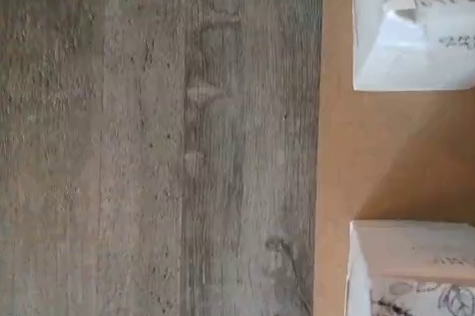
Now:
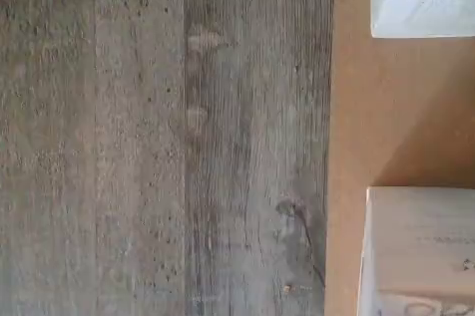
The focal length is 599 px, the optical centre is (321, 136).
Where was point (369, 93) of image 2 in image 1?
[352, 137]
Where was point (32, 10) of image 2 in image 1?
[45, 64]
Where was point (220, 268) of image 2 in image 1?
[212, 301]
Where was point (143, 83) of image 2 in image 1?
[145, 129]
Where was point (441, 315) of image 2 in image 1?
[417, 291]
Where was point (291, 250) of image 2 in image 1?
[279, 283]
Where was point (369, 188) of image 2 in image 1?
[352, 221]
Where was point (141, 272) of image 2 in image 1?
[138, 306]
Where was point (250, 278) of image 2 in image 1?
[241, 310]
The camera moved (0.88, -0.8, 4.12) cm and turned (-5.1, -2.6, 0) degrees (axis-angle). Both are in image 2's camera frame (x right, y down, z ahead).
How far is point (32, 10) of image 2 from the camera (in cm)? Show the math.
In image 1: (45, 64)
Lens distortion: small
Corrected for the turn = (45, 64) rotated by (5.1, 2.6, 0) degrees = (74, 11)
Shift in x = 74 - 32 = 42 px
Pixels from centre = 74 - 321 = -247 px
Depth = (focal length * move right - pixels from centre * move ahead) / shift = (599 * 0.88 - (-247) * 4.12) / 42 = (527.12 - (-1017.64)) / 42 = 1544.76 / 42 = 36.8 cm
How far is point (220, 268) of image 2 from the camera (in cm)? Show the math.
In image 1: (212, 301)
Lens distortion: small
Corrected for the turn = (212, 301) rotated by (5.1, 2.6, 0) degrees = (242, 244)
Shift in y = 244 - 268 = -24 px
Pixels from centre = 244 - 136 = 108 px
Depth = (focal length * move down - pixels from centre * move ahead) / shift = (599 * (-0.8) - 108 * 4.12) / (-24) = (-479.2 - 444.96) / (-24) = -924.16 / (-24) = 38.5 cm
